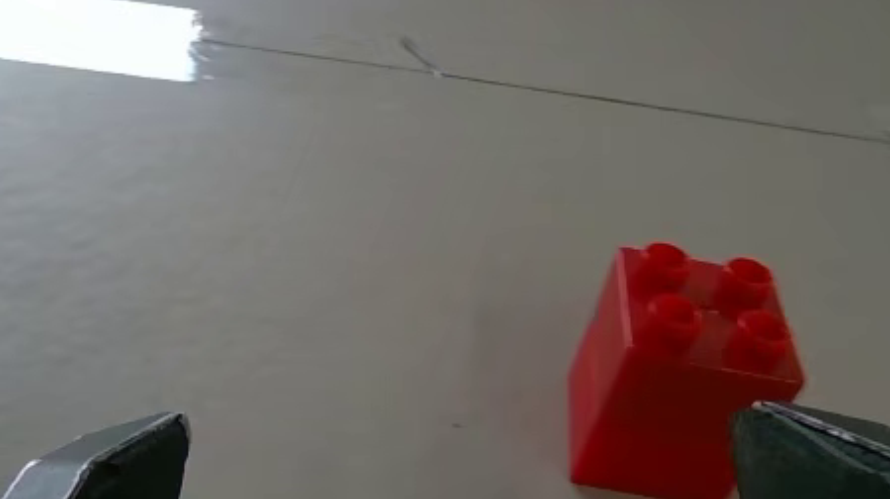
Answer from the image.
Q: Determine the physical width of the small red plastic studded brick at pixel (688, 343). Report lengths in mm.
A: 42 mm
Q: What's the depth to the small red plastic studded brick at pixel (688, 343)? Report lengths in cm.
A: 13.4 cm
